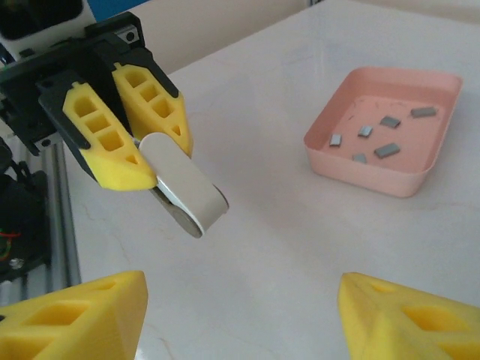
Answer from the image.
length the pale stapler please
Answer:
Approximately 60 millimetres
In this picture, how far from the camera is the staples?
Answer:
Approximately 371 millimetres
How wide does the pink tray measure?
Answer:
Approximately 137 millimetres
What's the length of the vector from the staples at (364, 131) to the tabletop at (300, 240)?
Answer:
Approximately 172 millimetres
How far away does the pink tray sit from the point where this was shot?
Answer:
Approximately 295 millimetres
Along the viewing direction, how far away is the pale stapler?
Answer:
Approximately 162 millimetres
